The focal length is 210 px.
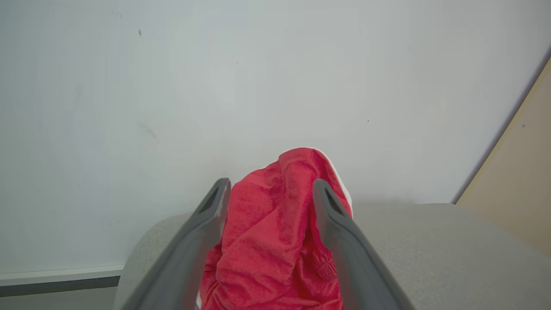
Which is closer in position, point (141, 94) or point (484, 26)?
point (141, 94)

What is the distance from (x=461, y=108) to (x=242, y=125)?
2.398ft

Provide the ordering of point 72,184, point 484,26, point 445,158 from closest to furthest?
point 72,184, point 484,26, point 445,158

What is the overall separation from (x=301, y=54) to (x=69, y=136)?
0.46 meters

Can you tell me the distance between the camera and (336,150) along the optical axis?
58.1 cm

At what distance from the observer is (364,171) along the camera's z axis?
0.66 meters

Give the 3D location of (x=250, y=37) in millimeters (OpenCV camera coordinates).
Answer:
(-44, -247, 385)

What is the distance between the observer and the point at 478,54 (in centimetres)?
57.3

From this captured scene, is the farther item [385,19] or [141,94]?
[385,19]

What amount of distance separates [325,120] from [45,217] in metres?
0.65

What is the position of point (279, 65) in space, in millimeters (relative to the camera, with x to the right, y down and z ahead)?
(11, -215, 426)

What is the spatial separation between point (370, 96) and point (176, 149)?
1.593 ft

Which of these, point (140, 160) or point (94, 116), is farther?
point (140, 160)

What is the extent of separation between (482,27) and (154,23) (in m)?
0.81

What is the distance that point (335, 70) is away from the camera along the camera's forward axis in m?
0.47

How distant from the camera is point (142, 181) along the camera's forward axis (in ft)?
1.46

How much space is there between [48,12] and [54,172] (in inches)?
10.54

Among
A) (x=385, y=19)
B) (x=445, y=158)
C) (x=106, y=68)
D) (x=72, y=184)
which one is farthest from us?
(x=445, y=158)

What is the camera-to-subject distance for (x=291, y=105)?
0.48 meters

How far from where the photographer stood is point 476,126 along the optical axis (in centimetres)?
74.6

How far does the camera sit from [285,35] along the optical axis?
1.318ft

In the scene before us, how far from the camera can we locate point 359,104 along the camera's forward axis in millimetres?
535

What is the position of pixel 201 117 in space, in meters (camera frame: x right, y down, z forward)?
(-0.148, -0.108, 0.424)
